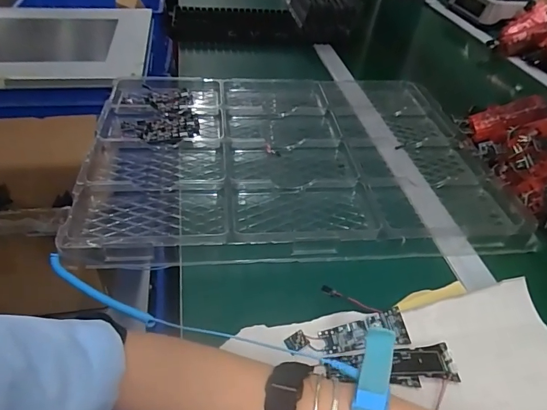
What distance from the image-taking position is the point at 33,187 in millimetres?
807

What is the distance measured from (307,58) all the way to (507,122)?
450mm

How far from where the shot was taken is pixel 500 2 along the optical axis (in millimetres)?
1093

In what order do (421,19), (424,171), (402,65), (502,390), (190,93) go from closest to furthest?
(502,390) → (424,171) → (190,93) → (421,19) → (402,65)

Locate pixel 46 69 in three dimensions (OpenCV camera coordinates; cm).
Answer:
(-44.1, -26.3, 78.8)

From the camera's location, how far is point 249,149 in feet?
1.965

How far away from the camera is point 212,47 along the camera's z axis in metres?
0.890

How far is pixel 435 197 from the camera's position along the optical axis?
1.805 ft

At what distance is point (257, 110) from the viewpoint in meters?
0.677

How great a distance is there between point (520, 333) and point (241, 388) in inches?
10.70

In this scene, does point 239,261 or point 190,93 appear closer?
point 239,261

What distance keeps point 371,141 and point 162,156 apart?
31.0cm

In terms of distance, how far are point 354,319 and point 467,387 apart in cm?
11.1

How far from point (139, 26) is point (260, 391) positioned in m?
0.951

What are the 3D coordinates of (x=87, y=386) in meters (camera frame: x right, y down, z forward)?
(-0.128, 0.124, 0.279)

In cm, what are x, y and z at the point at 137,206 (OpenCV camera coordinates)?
(-16.5, 0.2, 49.5)

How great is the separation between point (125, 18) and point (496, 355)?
3.408ft

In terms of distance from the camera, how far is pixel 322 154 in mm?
614

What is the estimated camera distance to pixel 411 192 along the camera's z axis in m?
0.550

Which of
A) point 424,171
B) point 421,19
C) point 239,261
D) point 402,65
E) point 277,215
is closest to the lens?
point 239,261

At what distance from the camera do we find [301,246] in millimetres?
465

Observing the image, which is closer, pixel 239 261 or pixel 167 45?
pixel 239 261

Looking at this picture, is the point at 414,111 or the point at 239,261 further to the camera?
the point at 414,111
